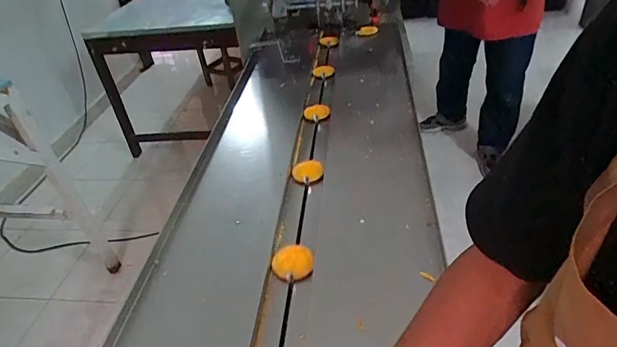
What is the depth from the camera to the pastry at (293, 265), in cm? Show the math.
Edge pixels: (271, 263), (314, 263)
True span across the view ≈ 7.6 cm
Span in the image = 314 - 271 = 43 px
Focal length ≈ 410 px
Depth = focal length · true span / span in the image = 410 · 7.6 / 43 = 72.5 cm
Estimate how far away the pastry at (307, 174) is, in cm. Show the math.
Edge pixels: (291, 172), (324, 172)
True span across the view ≈ 7.3 cm
Span in the image = 324 - 291 = 33 px
Depth = focal length · true span / span in the image = 410 · 7.3 / 33 = 90.7 cm
